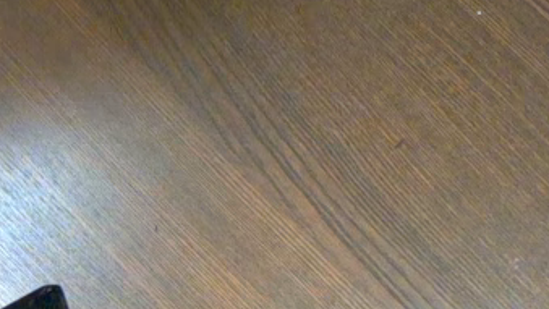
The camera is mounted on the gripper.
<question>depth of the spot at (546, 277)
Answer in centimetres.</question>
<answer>Its depth is about 27.1 cm.</answer>
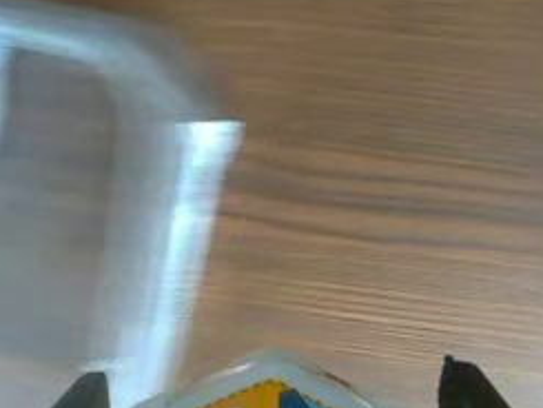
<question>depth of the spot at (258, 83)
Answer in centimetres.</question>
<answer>Its depth is about 24.5 cm.</answer>
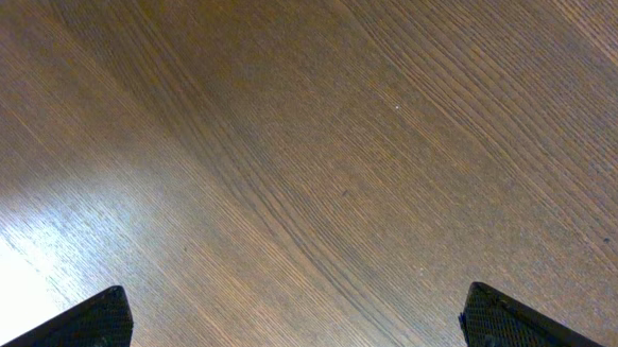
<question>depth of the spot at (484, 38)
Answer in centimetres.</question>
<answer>Its depth is about 26.8 cm.</answer>
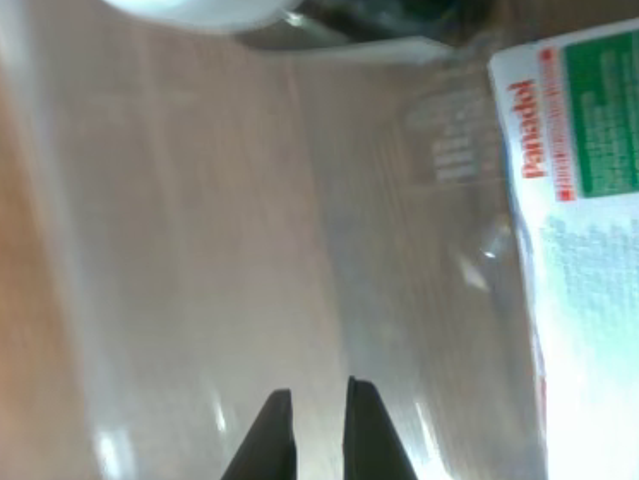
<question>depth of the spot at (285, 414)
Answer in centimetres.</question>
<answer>Its depth is about 8.5 cm.</answer>
